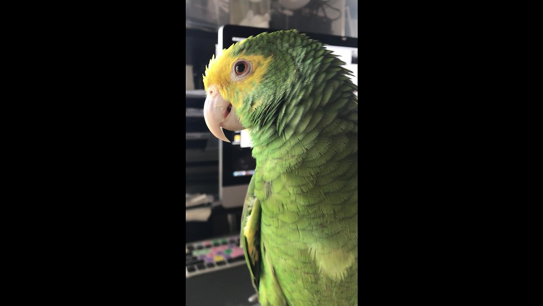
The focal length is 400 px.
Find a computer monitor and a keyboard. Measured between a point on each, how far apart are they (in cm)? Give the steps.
Computer monitor: pixel (242, 142), depth ≈ 108.9 cm
Keyboard: pixel (213, 255), depth ≈ 117.0 cm
Offset across the image ≈ 33.8 cm
Depth offset = 117.0 - 108.9 = 8.1 cm
Total distance = √(offset across the image² + depth offset²) = √(33.8² + 8.1²) = 34.8 cm
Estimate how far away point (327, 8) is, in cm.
111.8
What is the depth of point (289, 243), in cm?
104.2
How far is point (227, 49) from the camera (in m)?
1.01
